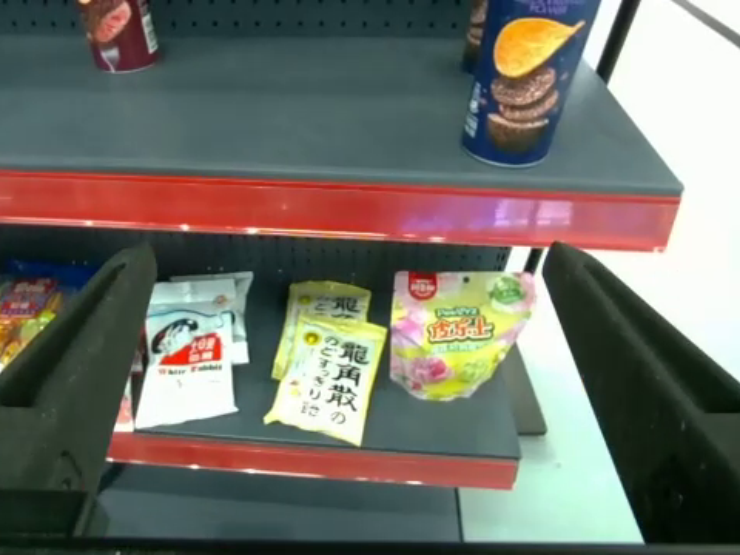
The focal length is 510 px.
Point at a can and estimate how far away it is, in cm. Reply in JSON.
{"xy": [537, 30], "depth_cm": 29.9}
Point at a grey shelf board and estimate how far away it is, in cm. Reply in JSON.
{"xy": [259, 108], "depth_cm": 43.3}
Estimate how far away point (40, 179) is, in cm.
36.3
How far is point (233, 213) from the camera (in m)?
0.360
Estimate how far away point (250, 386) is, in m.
0.715
